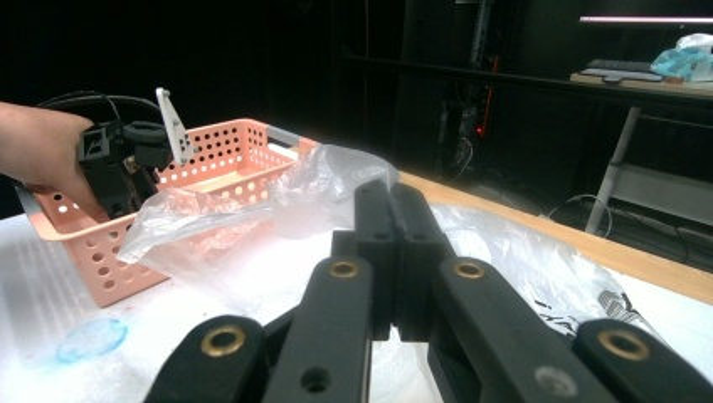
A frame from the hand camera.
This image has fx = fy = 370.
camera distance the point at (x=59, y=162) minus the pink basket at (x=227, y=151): -26 cm
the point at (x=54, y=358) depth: 28 cm
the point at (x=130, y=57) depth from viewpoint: 105 cm
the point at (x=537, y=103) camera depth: 171 cm
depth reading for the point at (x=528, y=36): 173 cm
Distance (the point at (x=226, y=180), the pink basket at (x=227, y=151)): 5 cm
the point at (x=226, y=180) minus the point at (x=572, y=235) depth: 10 cm
